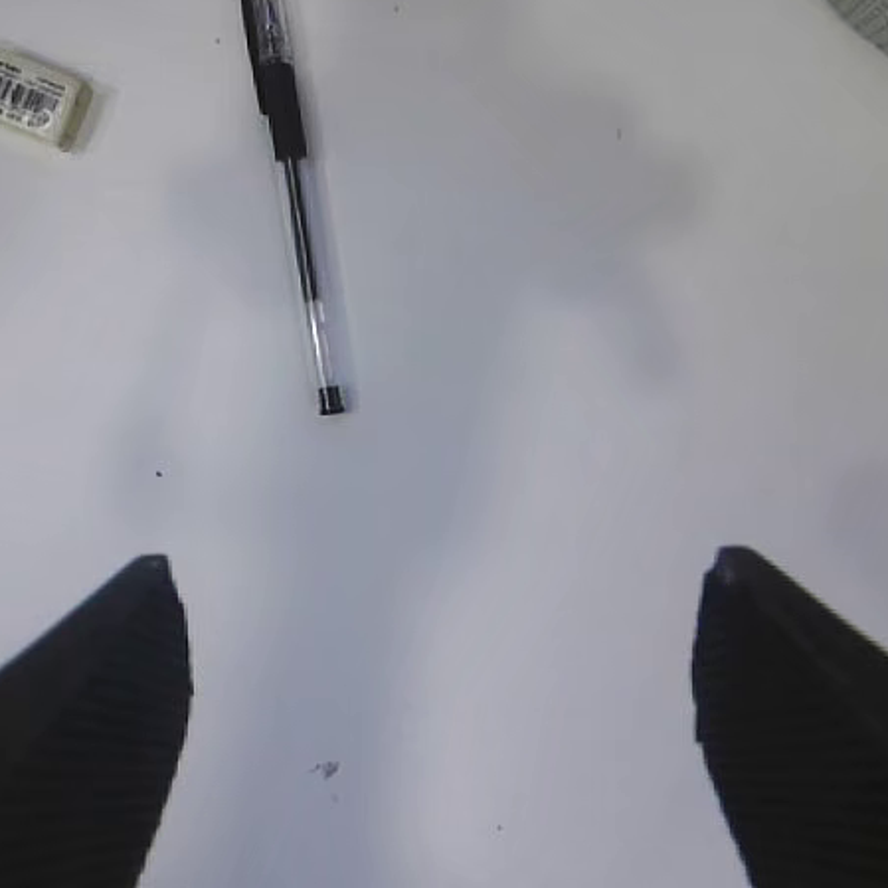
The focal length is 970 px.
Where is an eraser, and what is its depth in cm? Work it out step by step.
Position in the image: (28, 97)
Opposite edges: (17, 130), (46, 61)
Size in the image = √((46 - 17)² + (130 - 61)²) = 75 px
Real size ≈ 2.4 cm
Distance from the camera = focal length × real size / size in the image = 970 × 2.4 / 75 = 31.0 cm
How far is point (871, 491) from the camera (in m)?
0.318
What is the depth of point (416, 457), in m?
0.315
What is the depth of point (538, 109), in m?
0.320
